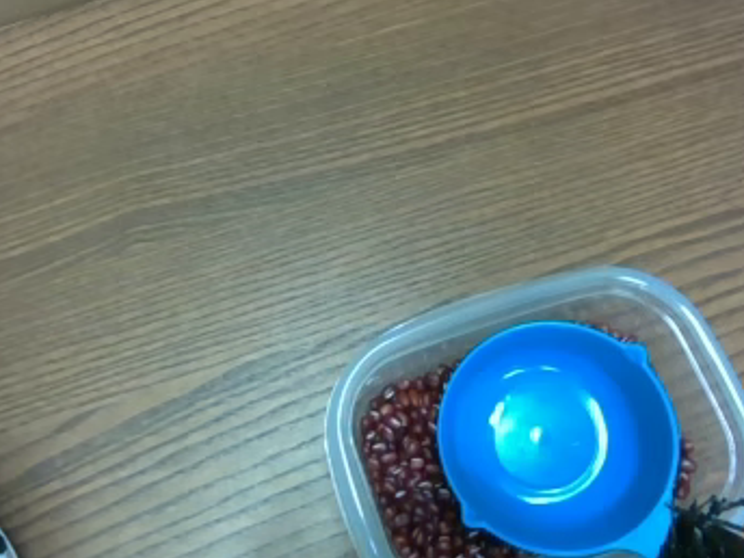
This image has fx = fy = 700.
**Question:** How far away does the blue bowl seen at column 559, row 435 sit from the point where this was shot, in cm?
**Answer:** 29.0

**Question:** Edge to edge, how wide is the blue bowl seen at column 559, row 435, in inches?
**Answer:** 3.4

